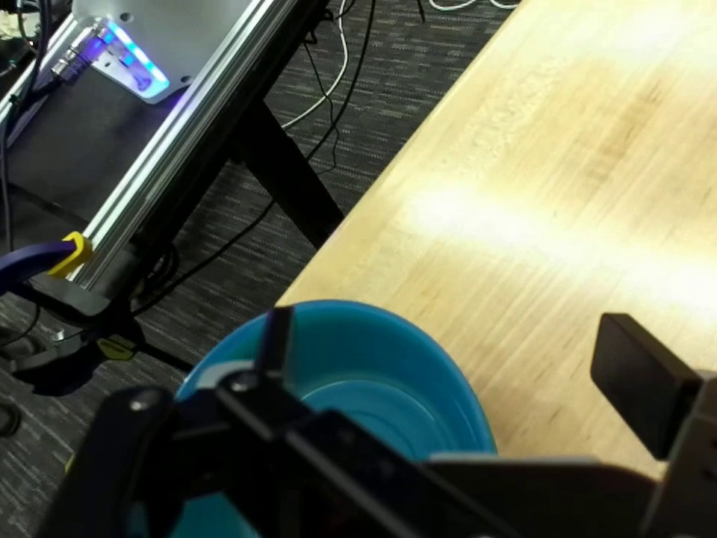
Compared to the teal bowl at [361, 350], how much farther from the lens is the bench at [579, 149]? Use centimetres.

~5.7 centimetres.

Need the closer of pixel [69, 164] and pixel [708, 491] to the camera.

Pixel [708, 491].

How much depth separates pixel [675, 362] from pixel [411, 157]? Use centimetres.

~16.6 centimetres.

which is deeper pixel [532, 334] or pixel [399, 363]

Pixel [532, 334].

